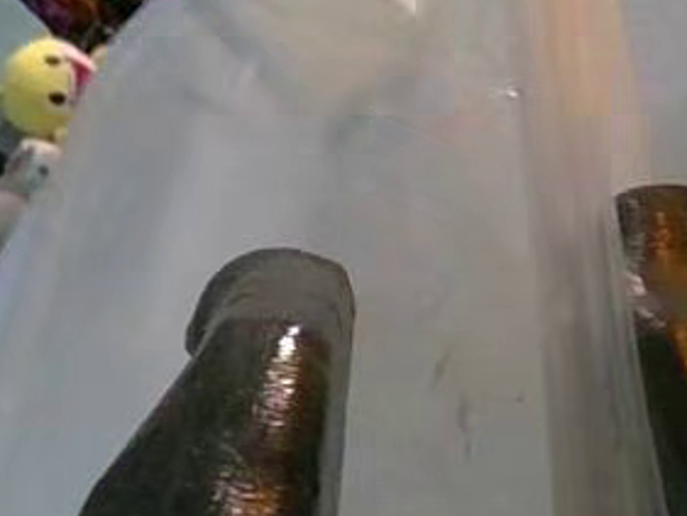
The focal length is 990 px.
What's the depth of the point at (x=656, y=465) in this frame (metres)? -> Somewhere near 0.07m.
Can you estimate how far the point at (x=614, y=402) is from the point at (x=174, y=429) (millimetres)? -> It comes to 34mm.
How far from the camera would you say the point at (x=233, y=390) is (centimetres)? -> Around 7cm.
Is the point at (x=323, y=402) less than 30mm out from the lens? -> no
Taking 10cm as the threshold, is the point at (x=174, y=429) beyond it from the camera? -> no
